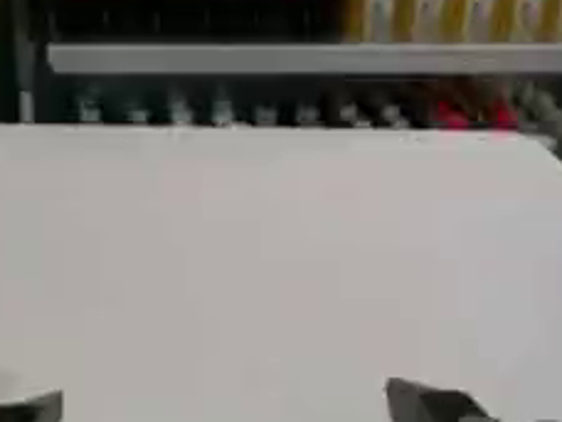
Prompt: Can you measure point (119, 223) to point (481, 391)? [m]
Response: 0.254

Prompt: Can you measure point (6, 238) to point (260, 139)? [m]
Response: 0.252

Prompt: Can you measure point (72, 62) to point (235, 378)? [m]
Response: 0.846

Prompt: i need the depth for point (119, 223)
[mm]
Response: 529

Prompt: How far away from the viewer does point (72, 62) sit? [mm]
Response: 1136

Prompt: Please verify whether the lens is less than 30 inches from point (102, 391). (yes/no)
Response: yes

